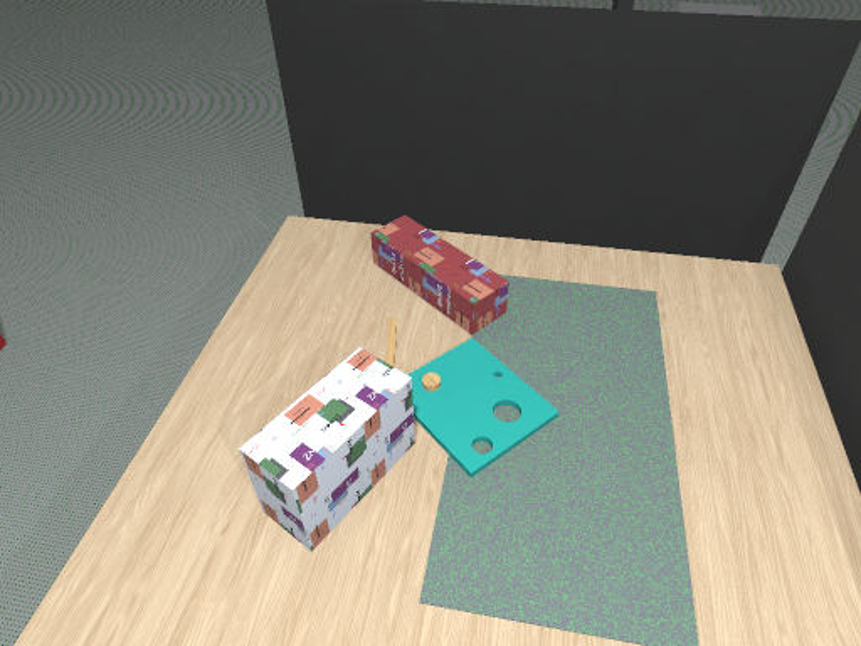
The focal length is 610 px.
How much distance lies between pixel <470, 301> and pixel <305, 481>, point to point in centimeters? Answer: roughly 40 cm
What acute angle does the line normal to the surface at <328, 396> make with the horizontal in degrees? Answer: roughly 90°
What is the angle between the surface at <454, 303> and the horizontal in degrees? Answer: roughly 89°
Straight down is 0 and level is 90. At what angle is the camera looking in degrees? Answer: roughly 47°
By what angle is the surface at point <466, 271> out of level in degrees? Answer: roughly 0°
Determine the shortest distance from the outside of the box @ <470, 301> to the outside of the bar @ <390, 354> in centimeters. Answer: roughly 7 cm
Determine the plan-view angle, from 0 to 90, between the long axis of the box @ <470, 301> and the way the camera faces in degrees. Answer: roughly 41°
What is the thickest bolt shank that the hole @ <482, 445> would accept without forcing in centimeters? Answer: roughly 3 cm
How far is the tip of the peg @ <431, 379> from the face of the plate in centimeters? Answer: roughly 1 cm
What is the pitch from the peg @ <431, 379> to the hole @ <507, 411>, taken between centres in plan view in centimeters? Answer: roughly 11 cm
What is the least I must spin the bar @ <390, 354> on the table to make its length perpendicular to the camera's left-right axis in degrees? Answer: roughly 1°
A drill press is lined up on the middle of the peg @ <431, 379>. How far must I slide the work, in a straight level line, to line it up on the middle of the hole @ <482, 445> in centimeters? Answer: roughly 12 cm
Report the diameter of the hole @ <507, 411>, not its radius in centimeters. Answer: roughly 4 cm
